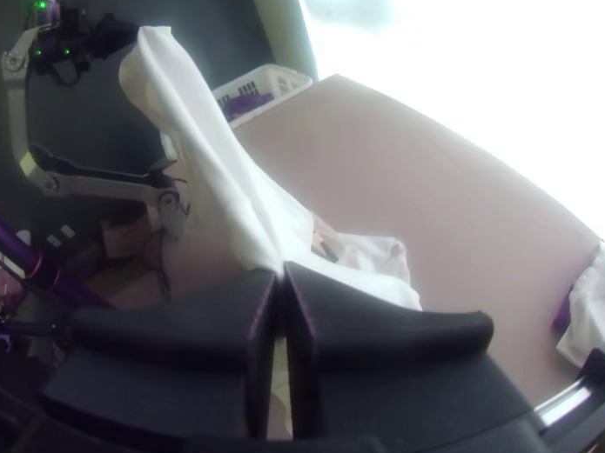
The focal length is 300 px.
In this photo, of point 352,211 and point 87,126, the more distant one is point 87,126.
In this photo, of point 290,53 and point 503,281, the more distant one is point 290,53.
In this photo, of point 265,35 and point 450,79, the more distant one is point 265,35.
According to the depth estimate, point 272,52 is 1.62 m from the camera.
